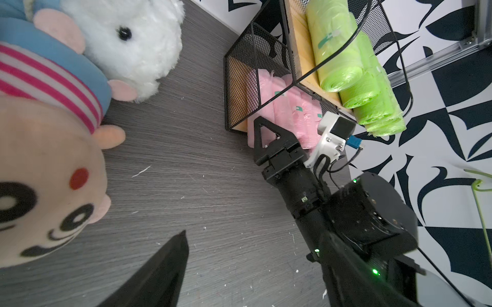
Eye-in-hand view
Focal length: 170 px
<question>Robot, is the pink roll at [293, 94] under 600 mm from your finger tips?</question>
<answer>Yep.</answer>
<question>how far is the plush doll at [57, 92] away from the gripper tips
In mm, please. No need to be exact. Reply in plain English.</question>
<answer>The gap from the gripper tips to the plush doll at [57, 92] is around 177 mm.</answer>
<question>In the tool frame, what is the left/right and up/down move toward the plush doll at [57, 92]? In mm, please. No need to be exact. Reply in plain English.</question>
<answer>To center the plush doll at [57, 92] on the tool axis, the gripper moves 148 mm left and 64 mm up.</answer>
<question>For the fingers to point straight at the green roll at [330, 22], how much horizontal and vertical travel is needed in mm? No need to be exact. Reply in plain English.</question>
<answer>Lining up the fingers on the green roll at [330, 22] means moving them 107 mm right and 124 mm up.</answer>
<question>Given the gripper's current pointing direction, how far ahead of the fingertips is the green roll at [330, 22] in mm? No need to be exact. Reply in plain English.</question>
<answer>Projected onto the approach axis, the distance from the fingertips to the green roll at [330, 22] comes to 212 mm.</answer>
